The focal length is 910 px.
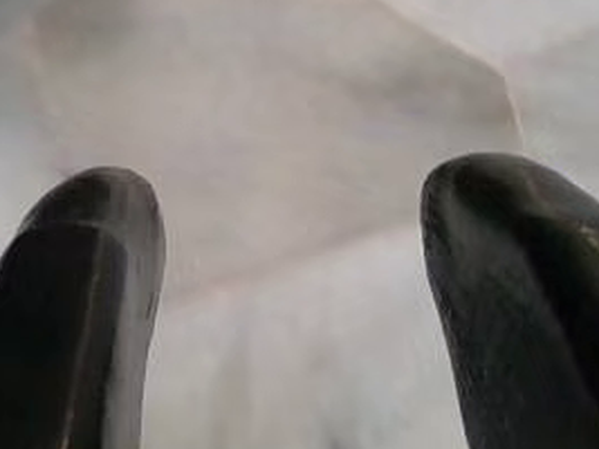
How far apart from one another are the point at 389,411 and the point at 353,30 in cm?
27.6

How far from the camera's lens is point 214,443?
635mm

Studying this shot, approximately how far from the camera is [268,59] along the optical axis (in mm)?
644

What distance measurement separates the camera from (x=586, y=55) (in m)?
0.702

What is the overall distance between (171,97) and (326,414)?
0.823ft

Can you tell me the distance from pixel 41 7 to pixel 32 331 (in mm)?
582

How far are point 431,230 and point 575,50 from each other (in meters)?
0.638

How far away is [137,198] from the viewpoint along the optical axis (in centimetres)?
9.0

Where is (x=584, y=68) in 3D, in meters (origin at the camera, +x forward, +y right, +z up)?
(0.702, 0.209, 0.117)

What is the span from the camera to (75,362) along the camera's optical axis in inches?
2.40

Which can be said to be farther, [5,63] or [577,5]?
[577,5]

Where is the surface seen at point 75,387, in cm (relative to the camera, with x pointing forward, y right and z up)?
(6.0, -1.5, -1.1)

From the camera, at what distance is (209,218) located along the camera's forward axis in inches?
24.92

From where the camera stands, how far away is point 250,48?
0.641 metres

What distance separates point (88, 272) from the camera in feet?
0.226

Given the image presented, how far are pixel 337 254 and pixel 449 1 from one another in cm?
20.4

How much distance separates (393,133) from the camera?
2.176ft

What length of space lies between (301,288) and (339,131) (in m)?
0.115

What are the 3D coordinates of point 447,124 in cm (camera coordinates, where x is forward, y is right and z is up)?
(67.4, 10.5, 7.3)
